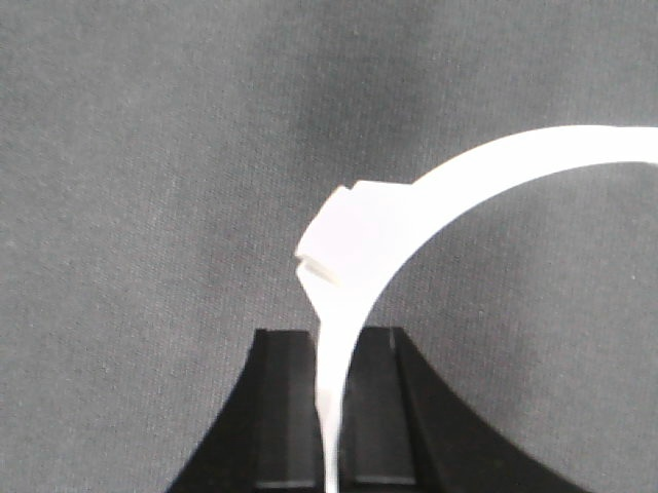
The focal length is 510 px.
greater camera distance (pixel (x=545, y=444), pixel (x=430, y=177)):
pixel (x=545, y=444)
viewer distance to pixel (x=512, y=366):
9 in
dist pixel (x=430, y=177) to pixel (x=143, y=195):
7 in
closest between pixel (x=450, y=412) and pixel (x=272, y=228):
pixel (x=450, y=412)
pixel (x=338, y=114) z-depth:
9 in
distance pixel (x=512, y=366) to pixel (x=338, y=114):
6 in
distance camera to pixel (x=143, y=195):
10 in
estimated 3D distance, pixel (x=450, y=412) to pixel (x=272, y=228):
7 in
